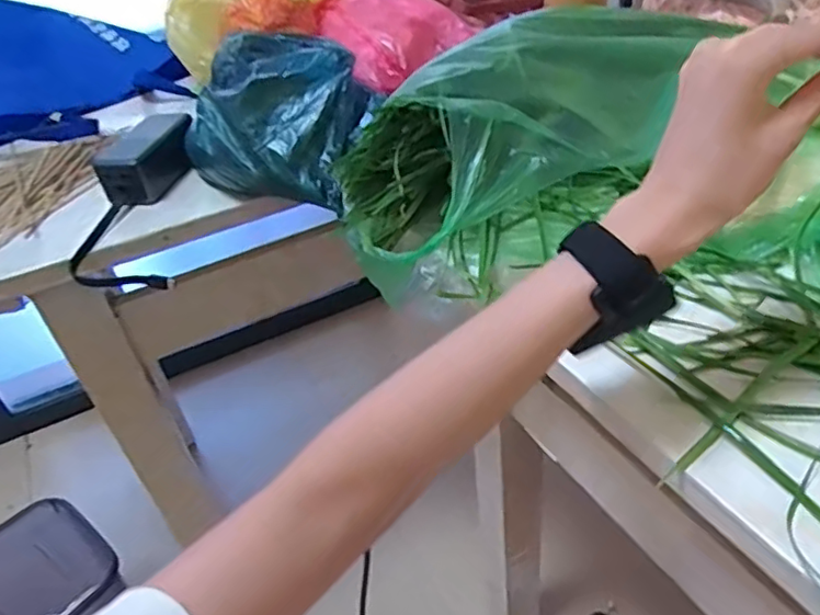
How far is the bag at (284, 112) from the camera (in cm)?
65.8
